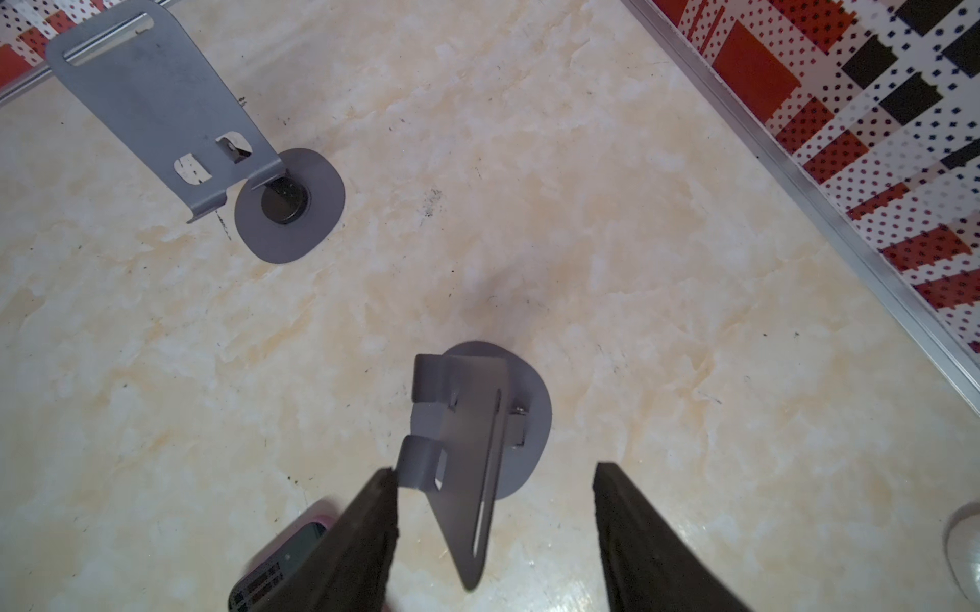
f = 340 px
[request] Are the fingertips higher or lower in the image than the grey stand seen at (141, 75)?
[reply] Lower.
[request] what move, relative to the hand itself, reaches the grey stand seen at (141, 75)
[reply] Left by 0.173 m / up by 0.105 m / forward by 0.130 m.
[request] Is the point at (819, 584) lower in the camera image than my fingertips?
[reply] Yes.
